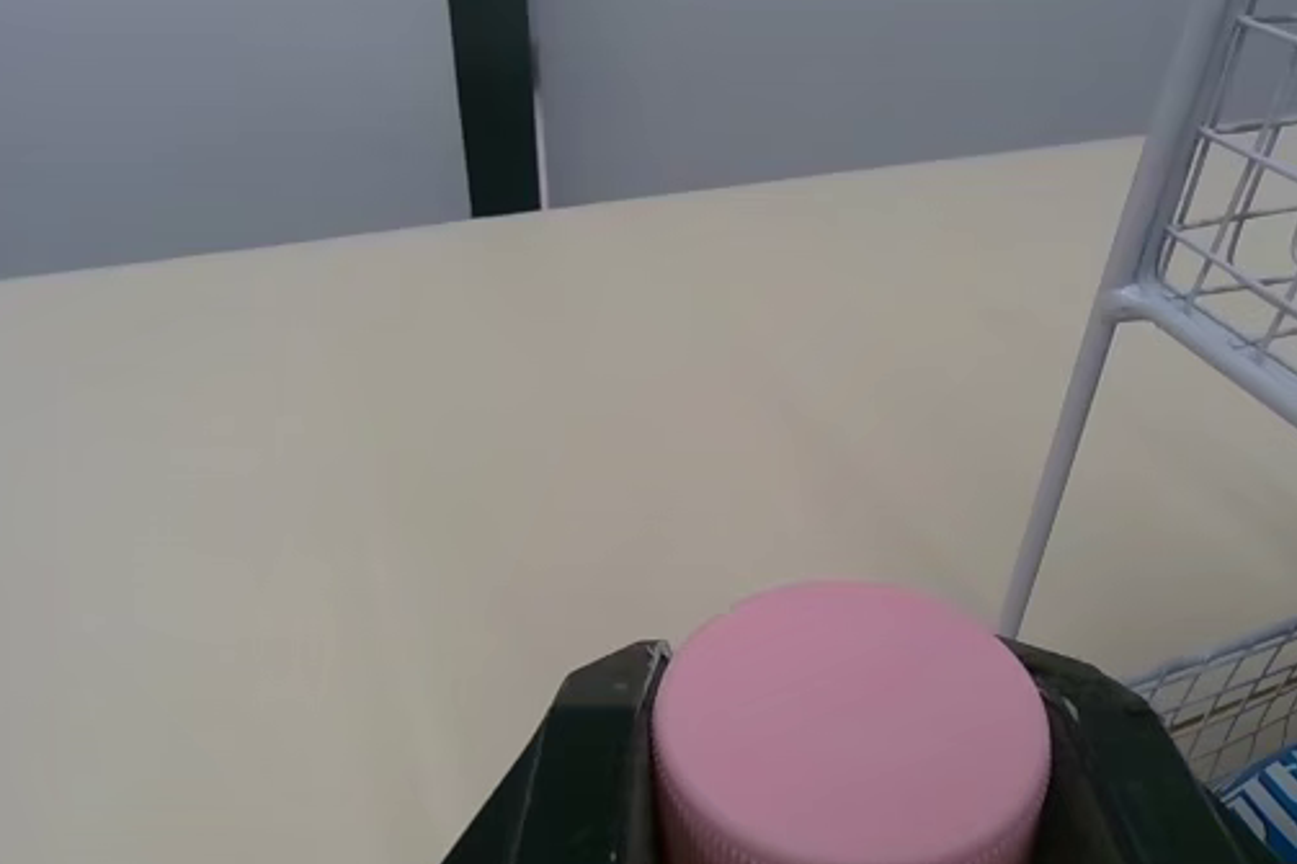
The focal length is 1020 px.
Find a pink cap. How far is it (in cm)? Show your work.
Pixel: (852, 738)
Opposite edges: (661, 795), (1043, 795)
Size in the image = 1043 - 661 = 382 px
Physical size ≈ 2.7 cm
Distance from the camera = focal length · physical size / size in the image = 1020 · 2.7 / 382 = 7.2 cm
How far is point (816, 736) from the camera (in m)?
0.076
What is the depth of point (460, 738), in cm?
26.7
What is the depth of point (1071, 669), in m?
0.084
